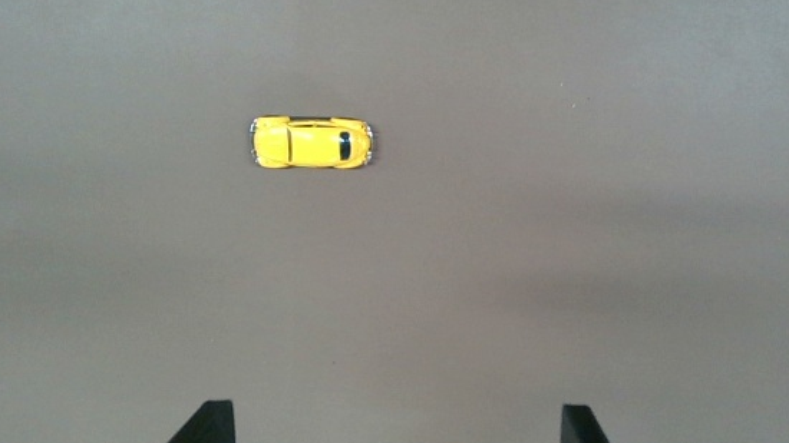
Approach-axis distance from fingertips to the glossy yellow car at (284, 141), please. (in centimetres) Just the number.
34.8
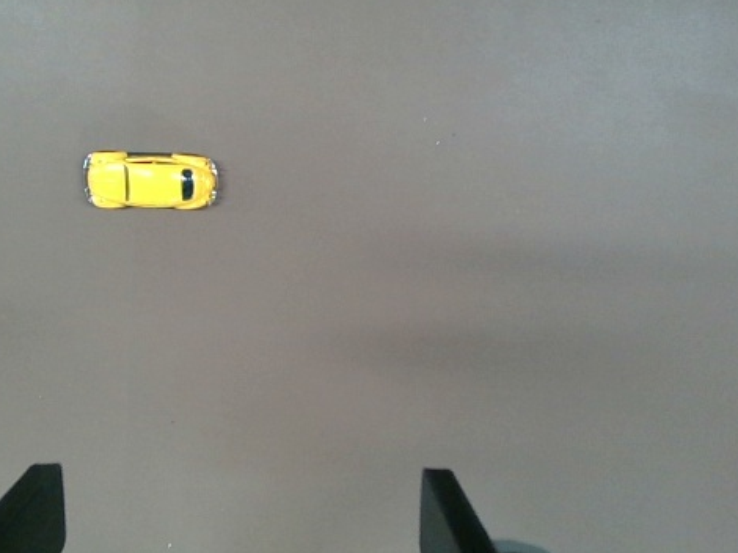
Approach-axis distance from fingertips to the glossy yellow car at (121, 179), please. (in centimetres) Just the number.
34.8
